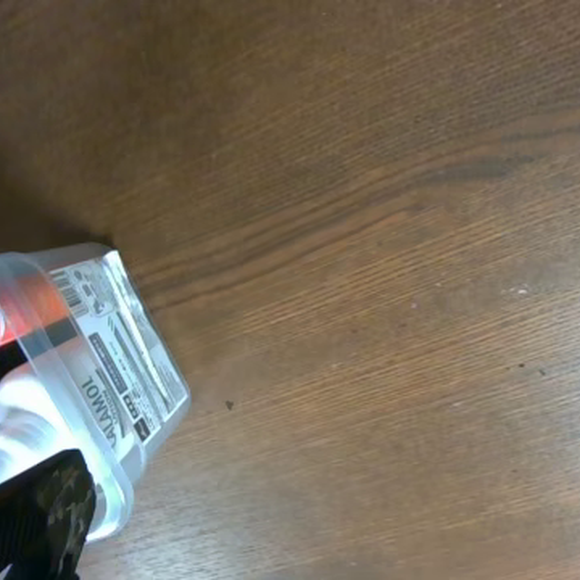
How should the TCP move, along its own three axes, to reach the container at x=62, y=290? 5.0 inches left, 1.1 inches down and 5.5 inches forward
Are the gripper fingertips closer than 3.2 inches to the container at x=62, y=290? no
